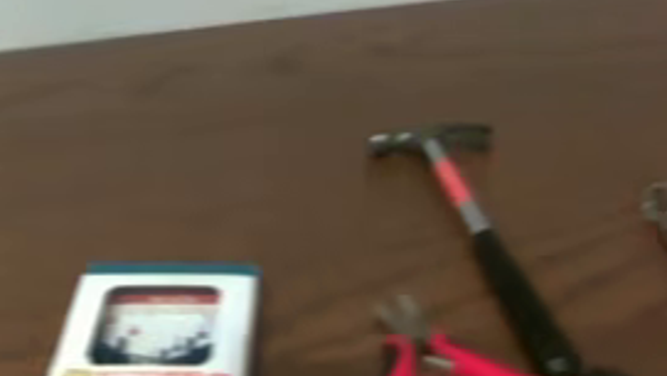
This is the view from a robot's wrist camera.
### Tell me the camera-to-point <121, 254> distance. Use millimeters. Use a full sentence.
Looking through the camera, point <121, 254> is about 384 mm away.

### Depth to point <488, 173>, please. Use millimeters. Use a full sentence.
Looking through the camera, point <488, 173> is about 445 mm away.

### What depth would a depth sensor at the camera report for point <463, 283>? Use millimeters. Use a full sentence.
The z-distance from the camera to point <463, 283> is 372 mm.

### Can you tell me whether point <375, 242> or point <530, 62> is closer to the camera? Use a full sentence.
When point <375, 242> and point <530, 62> are compared by distance to the camera, the closer is point <375, 242>.

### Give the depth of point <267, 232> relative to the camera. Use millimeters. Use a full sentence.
Point <267, 232> sits 401 mm from the camera.

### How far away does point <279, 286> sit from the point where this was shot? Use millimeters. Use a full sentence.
The distance between the lens and point <279, 286> is 369 mm.

